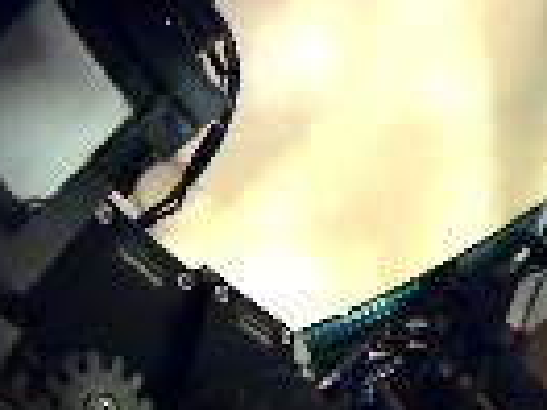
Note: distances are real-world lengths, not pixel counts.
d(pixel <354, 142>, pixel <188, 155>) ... 7.6 centimetres
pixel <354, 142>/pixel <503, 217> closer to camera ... pixel <354, 142>
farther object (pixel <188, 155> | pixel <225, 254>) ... pixel <225, 254>
